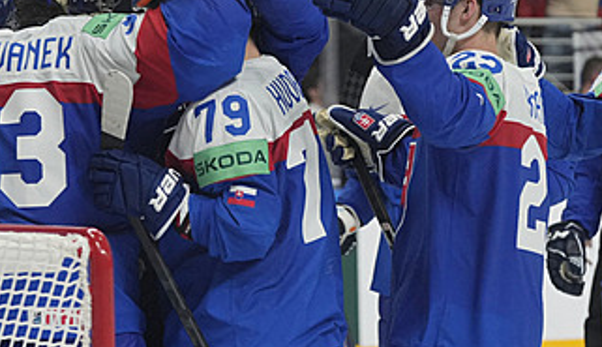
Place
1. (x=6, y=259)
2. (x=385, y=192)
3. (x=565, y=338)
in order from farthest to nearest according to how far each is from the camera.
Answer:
(x=565, y=338) > (x=385, y=192) > (x=6, y=259)

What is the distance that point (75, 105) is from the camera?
16.9 ft

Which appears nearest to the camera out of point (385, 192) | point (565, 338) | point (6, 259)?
point (6, 259)

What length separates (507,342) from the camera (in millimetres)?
5384

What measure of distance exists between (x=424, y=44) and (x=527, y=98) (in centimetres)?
76

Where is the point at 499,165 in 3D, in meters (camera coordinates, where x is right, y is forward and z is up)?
(0.33, 5.47, 0.01)

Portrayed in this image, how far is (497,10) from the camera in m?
5.96

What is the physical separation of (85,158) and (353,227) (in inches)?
66.4

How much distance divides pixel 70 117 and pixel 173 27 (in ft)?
0.81

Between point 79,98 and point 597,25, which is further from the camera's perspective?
point 597,25

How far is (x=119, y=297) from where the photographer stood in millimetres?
5207

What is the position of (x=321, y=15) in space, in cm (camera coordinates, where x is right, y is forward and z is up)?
(3, 559, 26)

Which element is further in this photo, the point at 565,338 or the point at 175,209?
the point at 565,338

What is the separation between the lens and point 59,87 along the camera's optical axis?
16.8ft

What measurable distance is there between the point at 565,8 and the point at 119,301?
33.1ft

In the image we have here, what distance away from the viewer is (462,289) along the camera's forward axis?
17.8 feet

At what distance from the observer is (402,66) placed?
16.1 feet

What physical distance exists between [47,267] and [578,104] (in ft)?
7.89

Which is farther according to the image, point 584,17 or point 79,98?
point 584,17

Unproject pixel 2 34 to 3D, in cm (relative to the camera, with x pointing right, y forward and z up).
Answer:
(-47, 527, 22)

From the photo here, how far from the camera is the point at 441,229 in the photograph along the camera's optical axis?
5.47 m

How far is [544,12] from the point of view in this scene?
1509cm

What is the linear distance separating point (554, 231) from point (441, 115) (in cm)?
279
